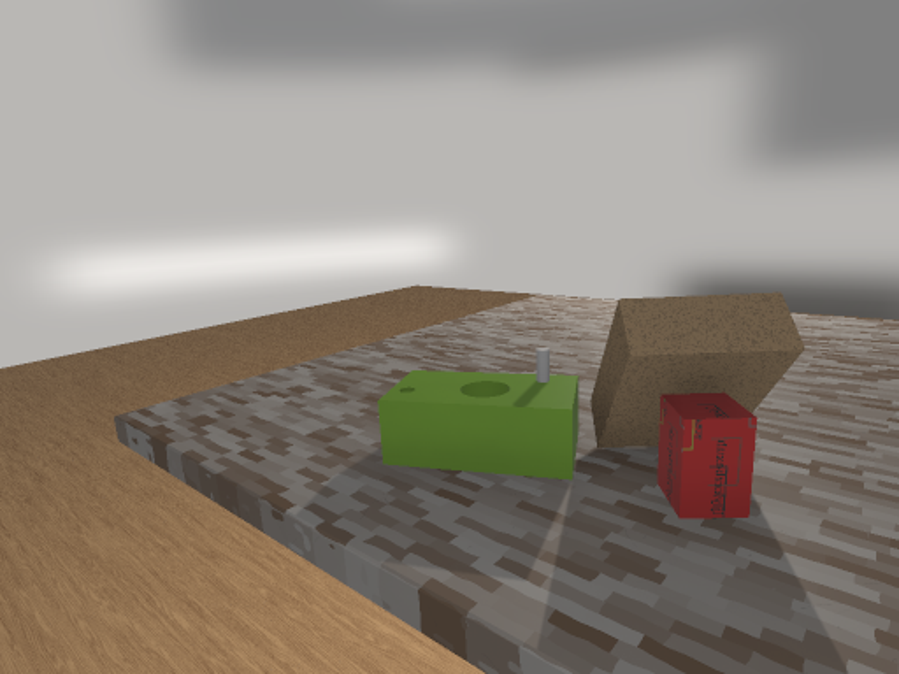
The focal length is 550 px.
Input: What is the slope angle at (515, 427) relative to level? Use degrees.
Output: 90
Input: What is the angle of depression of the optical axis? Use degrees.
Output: 13
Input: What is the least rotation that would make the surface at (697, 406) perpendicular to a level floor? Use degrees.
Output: 90
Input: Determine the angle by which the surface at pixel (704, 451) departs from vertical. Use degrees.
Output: 0
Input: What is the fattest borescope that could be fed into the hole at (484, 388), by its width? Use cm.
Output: 3.9
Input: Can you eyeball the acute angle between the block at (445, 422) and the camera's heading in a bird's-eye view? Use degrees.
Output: 74
